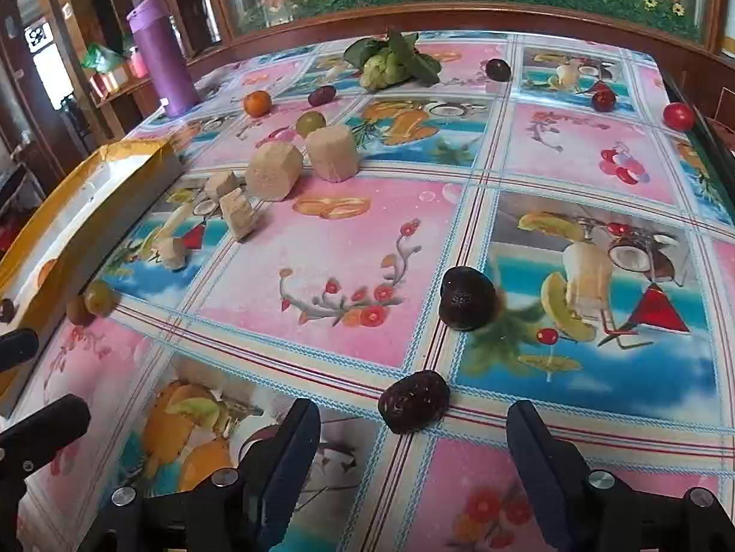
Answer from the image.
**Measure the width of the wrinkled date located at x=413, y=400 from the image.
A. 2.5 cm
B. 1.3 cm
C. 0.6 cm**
A. 2.5 cm

